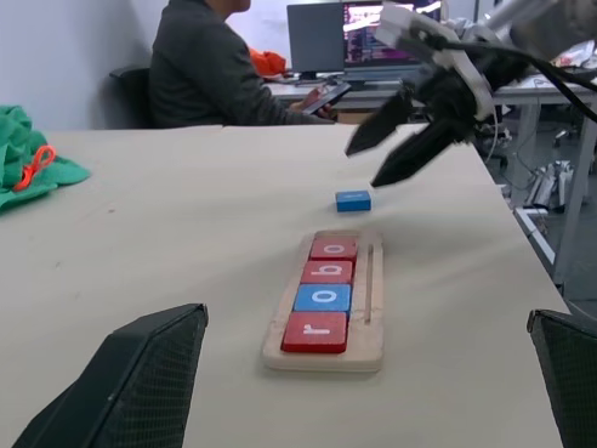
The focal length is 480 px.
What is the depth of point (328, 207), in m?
0.436
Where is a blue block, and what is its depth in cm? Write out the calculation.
Location: (314, 298)
Opposite edges: (296, 298), (350, 298)
Apparent size = 350 − 296 = 54 px
Actual size ≈ 3.0 cm
Distance from the camera = focal length × actual size ÷ apparent size = 480 × 3.0 ÷ 54 = 26.7 cm
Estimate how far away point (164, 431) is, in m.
0.077
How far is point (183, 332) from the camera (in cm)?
8.9
